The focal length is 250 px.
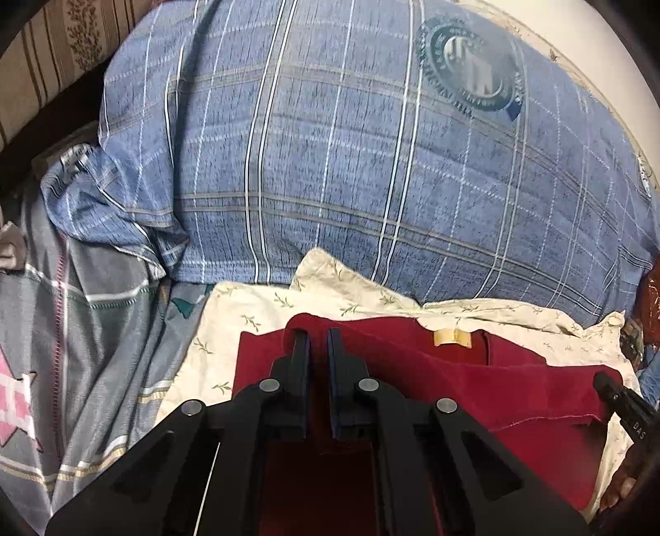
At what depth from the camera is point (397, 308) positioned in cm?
27.8

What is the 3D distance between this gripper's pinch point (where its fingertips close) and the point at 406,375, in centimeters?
6.0

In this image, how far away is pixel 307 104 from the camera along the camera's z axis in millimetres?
224

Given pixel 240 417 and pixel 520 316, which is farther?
pixel 520 316

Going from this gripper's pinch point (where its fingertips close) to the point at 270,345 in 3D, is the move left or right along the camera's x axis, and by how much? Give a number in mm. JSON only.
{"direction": "left", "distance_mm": 36}

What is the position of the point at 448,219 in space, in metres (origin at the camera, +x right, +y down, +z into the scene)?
(0.143, -0.056, 0.249)

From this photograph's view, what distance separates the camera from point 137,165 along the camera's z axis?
9.25 inches

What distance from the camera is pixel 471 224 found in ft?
0.816

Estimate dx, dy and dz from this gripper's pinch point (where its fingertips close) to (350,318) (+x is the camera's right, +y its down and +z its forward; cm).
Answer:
(3.4, 1.5, 12.5)

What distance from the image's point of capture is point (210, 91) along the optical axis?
22.5cm

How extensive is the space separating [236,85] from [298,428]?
1.021 ft

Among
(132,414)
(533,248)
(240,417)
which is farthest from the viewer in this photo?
(533,248)

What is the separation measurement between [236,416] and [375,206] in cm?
23.4

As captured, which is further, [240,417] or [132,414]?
[132,414]

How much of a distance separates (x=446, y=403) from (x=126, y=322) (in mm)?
292

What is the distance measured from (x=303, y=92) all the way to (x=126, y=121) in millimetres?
242

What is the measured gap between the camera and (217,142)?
24.2 centimetres

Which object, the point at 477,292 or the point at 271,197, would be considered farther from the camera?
the point at 477,292

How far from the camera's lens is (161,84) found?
0.668 ft

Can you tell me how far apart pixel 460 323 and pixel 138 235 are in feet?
1.264

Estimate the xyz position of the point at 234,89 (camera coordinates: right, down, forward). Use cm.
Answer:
(-9.3, -20.3, 22.3)

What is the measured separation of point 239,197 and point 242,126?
79mm

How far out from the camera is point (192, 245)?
0.295 m

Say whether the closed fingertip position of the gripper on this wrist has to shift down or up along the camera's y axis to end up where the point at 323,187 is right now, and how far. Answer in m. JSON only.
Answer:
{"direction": "up", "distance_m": 0.119}

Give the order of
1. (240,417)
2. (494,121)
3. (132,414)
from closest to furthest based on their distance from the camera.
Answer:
(240,417) → (132,414) → (494,121)

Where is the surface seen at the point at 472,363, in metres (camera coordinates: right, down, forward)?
(0.164, 0.099, 0.220)

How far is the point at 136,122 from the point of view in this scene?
8.80 inches
